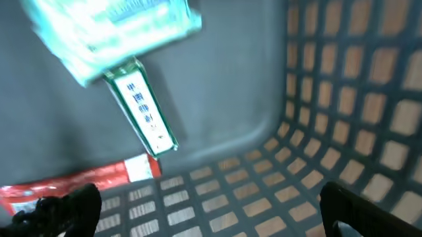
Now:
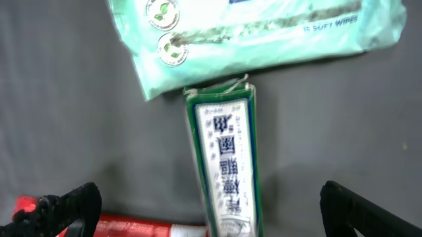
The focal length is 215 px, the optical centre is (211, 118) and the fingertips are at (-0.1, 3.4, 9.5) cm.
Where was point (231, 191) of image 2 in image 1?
[149, 121]
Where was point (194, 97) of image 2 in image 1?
[111, 76]
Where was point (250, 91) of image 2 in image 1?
[140, 66]
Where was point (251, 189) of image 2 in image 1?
[159, 116]
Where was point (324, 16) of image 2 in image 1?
[162, 24]
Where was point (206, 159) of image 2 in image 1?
[130, 108]
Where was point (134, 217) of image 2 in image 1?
[97, 166]
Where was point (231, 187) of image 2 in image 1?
[148, 119]
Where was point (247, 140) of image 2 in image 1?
[148, 91]
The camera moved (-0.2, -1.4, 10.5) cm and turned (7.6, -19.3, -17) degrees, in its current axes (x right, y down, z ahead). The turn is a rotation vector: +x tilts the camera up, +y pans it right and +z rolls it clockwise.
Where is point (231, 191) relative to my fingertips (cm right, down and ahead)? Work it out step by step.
Same point in image 1: (149, 121)
Lens distortion: small
Without the rotation = (149, 121) rotated by (-7.6, 19.3, 17) degrees = (220, 142)
Shift in y = 142 − 191 = -49 px
Pixels from centre = 142 − 118 = 24 px
Depth = (focal length × move down − pixels from centre × move ahead) ÷ shift = (215 × (-1.4) − 24 × 10.5) ÷ (-49) = (-301 − 252) ÷ (-49) = -553 ÷ (-49) = 11.3 cm
Right of the camera = (x − centre x) × depth ÷ focal length = (231 − 211) × 11.3 ÷ 215 = 1.1 cm
Down from the camera = (y − centre y) × depth ÷ focal length = (191 − 118) × 11.3 ÷ 215 = 3.8 cm
Offset = (right, down, depth) − fingertips = (1.1, 3.8, 11.3) − (-0.1, 3.4, 9.5) = (1.2, 0.4, 1.8) cm
Between the fingers? maybe
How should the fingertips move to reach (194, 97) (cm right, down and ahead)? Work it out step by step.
Same point in image 1: (111, 76)
Lens distortion: small
Without the rotation = (111, 76) rotated by (-7.6, 19.3, 17) degrees = (201, 93)
Shift in x = 201 − 194 = 7 px, too small to triangulate
Depth ≈ 9.9 cm
Right of the camera = (x − centre x) × depth ÷ focal length = (194 − 211) × 9.9 ÷ 215 = -0.8 cm
Down from the camera = (y − centre y) × depth ÷ focal length = (97 − 118) × 9.9 ÷ 215 = -1.0 cm
Offset = (right, down, depth) − fingertips = (-0.8, -1.0, 9.9) − (-0.1, 3.4, 9.5) = (-0.7, -4.4, 0.4) cm
Between the fingers? no
